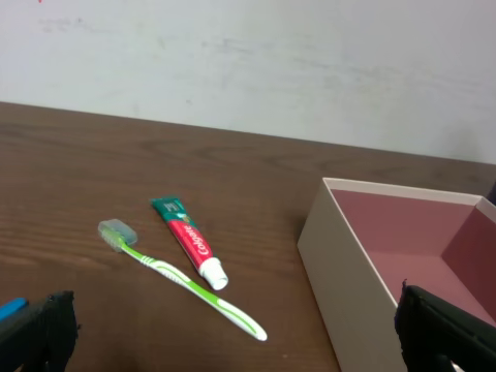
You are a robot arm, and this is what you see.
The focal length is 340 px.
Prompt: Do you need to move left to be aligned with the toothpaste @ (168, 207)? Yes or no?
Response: Yes.

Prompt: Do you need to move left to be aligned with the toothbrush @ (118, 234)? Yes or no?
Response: Yes.

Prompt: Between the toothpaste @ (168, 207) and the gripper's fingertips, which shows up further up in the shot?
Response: The toothpaste @ (168, 207).

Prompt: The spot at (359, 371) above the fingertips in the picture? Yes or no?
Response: No.

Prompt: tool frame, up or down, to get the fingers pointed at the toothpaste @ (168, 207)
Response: Down.

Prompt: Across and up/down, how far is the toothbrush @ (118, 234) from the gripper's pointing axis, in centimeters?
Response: 10.8 centimeters to the left / 11.2 centimeters down.

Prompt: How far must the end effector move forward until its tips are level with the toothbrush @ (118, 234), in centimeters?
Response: Roughly 20.1 centimeters.

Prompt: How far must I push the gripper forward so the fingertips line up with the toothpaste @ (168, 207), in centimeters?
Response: Approx. 25.7 centimeters.

